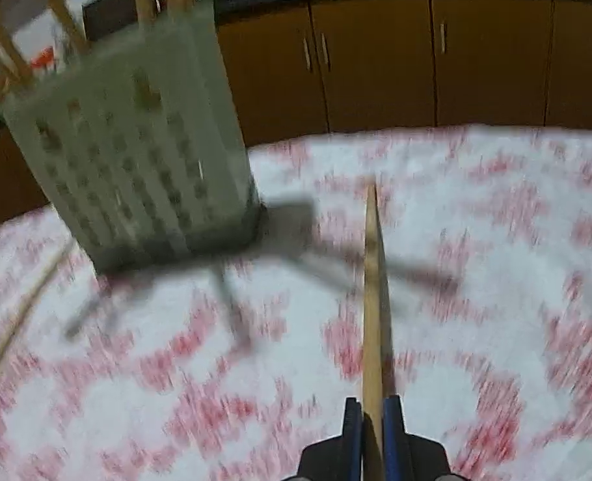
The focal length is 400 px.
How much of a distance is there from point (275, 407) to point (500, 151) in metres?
0.262

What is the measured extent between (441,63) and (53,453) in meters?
1.392

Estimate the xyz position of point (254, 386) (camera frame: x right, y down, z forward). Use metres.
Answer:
(-0.019, 0.063, 0.166)

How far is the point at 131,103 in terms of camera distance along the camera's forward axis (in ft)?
0.618

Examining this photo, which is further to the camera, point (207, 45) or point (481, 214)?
point (481, 214)

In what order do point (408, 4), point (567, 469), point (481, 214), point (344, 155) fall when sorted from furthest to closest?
point (408, 4), point (344, 155), point (481, 214), point (567, 469)

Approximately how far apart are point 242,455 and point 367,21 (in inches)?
51.65

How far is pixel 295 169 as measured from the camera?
1.045 feet

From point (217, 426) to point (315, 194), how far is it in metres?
0.175

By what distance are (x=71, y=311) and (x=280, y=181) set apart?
0.596 feet

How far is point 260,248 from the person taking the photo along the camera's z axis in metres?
0.245

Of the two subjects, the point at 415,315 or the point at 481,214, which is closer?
the point at 415,315

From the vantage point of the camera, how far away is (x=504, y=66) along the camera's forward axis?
45.40 inches

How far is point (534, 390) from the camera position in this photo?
0.129 metres

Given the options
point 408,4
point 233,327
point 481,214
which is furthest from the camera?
point 408,4

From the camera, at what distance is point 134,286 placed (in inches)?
9.82

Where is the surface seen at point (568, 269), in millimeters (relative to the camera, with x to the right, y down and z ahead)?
(143, 11, 177)

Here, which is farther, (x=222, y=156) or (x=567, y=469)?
(x=222, y=156)

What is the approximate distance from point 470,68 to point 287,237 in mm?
1253

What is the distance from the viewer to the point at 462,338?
160 millimetres

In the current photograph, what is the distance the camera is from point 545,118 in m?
1.229

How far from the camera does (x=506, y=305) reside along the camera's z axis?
16.8 centimetres

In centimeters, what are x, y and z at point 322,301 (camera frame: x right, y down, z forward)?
(1.3, 3.0, 19.8)
